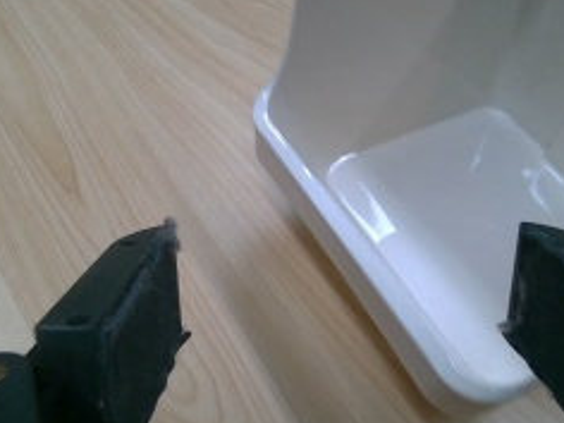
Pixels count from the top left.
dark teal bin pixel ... no dark teal bin visible
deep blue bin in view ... no
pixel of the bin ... (462,158)
